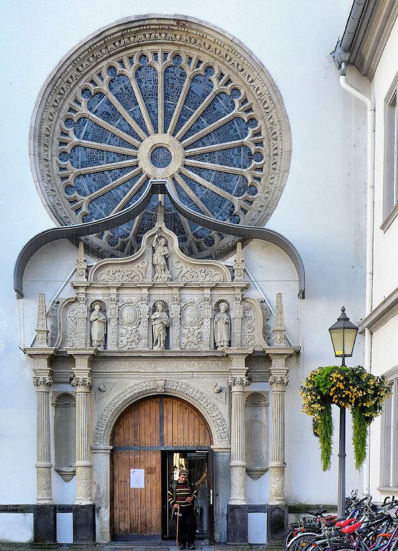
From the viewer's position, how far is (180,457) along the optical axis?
1729cm

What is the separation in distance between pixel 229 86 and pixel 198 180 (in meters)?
2.00

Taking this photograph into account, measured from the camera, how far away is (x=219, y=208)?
1826 centimetres

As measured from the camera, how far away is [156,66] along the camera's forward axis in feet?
60.9

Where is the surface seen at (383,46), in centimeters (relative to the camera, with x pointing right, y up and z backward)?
(327, 407, -1619)

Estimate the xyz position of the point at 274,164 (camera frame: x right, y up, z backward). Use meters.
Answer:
(1.50, 2.21, -18.12)

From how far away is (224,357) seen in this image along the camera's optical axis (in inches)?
671

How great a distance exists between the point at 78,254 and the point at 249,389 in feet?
13.7

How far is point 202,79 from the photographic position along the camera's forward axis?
732 inches

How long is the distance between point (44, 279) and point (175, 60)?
523 centimetres

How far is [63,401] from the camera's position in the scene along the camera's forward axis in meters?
17.4

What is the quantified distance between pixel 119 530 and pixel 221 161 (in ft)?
24.4

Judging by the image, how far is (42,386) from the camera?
16.9m

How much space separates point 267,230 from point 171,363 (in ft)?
10.0

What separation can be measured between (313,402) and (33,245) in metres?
7.28

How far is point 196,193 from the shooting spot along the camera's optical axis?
18.3 metres

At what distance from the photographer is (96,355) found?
17.0 metres

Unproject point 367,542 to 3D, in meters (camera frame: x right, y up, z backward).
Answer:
(2.15, -3.40, -11.65)
